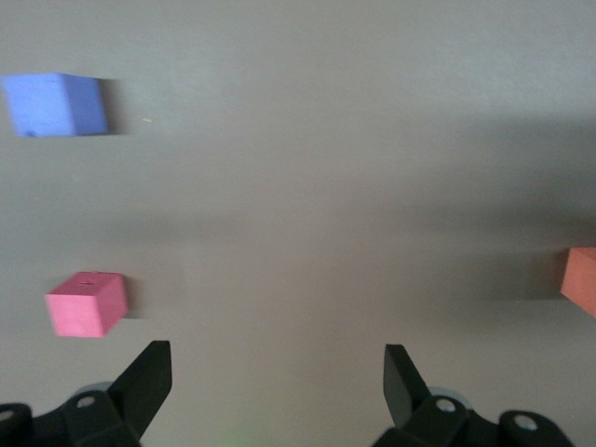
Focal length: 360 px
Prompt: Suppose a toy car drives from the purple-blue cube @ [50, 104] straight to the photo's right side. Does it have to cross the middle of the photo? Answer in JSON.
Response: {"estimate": "yes"}

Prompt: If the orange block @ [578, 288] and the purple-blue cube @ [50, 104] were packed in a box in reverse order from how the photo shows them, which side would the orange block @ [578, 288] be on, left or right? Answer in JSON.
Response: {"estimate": "left"}

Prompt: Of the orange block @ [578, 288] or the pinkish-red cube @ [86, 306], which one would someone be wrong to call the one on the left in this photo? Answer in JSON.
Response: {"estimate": "the orange block"}

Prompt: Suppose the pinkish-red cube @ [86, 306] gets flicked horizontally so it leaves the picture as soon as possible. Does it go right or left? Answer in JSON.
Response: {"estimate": "left"}

